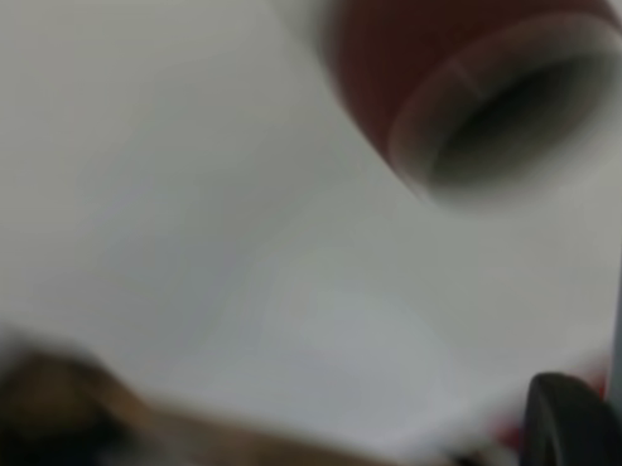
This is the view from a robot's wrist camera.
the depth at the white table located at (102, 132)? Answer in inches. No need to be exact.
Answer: 13
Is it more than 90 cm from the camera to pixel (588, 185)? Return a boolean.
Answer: False
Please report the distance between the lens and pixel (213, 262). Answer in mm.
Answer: 422
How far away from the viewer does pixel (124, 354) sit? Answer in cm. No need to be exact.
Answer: 46
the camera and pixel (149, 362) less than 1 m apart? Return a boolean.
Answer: True
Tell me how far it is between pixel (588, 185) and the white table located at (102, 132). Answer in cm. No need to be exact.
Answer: 30
